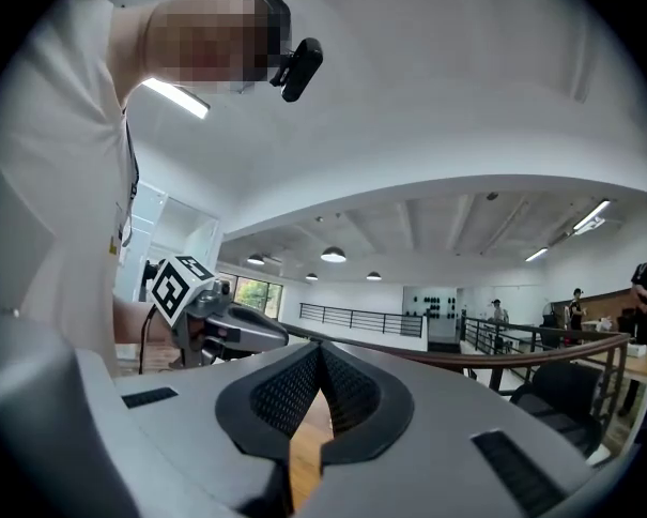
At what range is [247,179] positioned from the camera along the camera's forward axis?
2802 mm

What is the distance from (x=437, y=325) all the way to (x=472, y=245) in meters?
3.920

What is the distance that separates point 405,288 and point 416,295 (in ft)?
2.969

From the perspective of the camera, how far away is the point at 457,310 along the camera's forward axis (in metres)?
5.935

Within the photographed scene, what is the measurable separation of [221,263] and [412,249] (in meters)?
7.097

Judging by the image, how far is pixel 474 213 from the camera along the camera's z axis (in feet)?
10.307

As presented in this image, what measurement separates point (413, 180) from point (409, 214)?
3.319 m

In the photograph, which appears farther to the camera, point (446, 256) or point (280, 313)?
point (280, 313)

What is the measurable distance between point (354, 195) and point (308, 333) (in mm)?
1259

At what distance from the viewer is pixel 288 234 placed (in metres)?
5.810

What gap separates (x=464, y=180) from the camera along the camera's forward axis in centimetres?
91.0

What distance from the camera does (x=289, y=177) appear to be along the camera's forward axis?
2.017 meters

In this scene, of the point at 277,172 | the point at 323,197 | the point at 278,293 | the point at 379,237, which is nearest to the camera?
the point at 323,197

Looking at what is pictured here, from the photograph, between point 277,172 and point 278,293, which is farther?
point 278,293

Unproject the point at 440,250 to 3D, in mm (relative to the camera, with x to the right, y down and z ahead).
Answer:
(4546, -323, 5540)

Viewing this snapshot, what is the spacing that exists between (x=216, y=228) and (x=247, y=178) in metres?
1.160

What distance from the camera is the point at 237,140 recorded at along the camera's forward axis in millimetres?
2344

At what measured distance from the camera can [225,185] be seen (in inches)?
102.58

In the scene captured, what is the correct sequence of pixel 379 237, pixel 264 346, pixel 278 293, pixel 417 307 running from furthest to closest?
pixel 278 293
pixel 417 307
pixel 379 237
pixel 264 346

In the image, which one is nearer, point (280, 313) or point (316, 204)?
point (316, 204)

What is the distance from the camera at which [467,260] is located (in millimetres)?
5017

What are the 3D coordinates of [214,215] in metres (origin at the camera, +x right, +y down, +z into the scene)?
(-1.869, -0.746, 2.446)

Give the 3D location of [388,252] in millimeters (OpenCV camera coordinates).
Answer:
(2692, -290, 6430)
